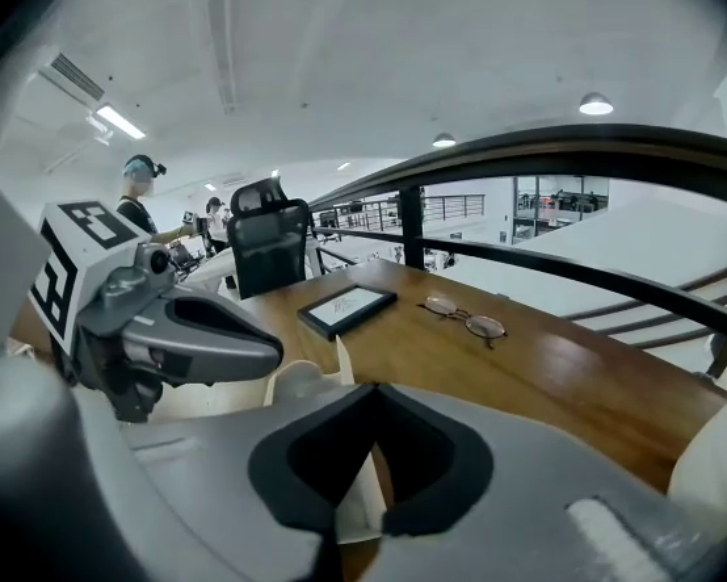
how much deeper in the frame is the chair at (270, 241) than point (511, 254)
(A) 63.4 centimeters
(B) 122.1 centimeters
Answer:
A
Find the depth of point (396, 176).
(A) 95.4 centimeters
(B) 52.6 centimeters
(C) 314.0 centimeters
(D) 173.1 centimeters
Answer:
B
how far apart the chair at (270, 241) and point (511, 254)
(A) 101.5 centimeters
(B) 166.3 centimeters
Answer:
A
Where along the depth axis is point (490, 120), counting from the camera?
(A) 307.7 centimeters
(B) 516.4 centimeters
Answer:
A
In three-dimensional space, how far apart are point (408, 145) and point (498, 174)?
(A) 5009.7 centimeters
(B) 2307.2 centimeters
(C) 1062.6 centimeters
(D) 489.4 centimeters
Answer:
D
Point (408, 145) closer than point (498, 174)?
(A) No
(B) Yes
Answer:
A
